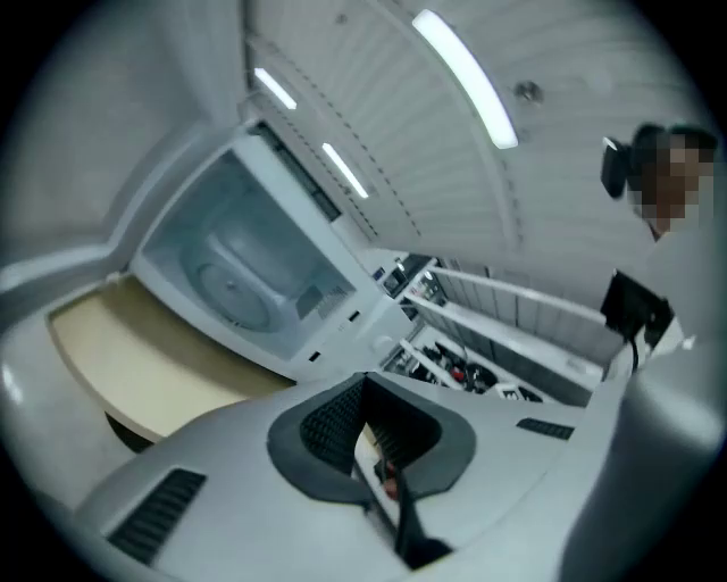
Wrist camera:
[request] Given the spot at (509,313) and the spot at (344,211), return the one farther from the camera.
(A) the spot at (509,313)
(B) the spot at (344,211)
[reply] B
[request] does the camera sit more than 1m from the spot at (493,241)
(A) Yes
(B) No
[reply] A
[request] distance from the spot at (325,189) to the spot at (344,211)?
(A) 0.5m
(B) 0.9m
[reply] B
